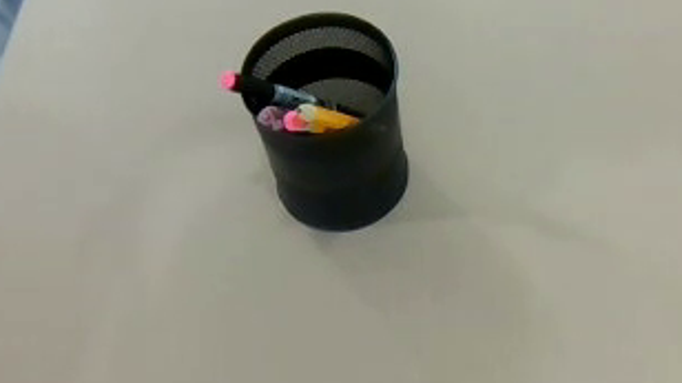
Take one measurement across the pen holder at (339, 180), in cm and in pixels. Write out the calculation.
True size ≈ 12.5 cm
Edge pixels: (306, 15), (359, 225)
Size in the image = sqrt((359 - 306)^2 + (225 - 15)^2) = 217 px
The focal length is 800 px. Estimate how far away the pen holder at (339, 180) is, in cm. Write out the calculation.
Distance = focal length * true size / size in the image = 800 * 12.5 / 217 = 46.1 cm
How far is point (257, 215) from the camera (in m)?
0.491
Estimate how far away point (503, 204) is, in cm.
46.9
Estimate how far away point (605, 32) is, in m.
0.511
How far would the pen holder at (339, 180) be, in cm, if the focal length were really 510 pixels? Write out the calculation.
Distance = focal length * true size / size in the image = 510 * 12.5 / 217 = 29.4 cm
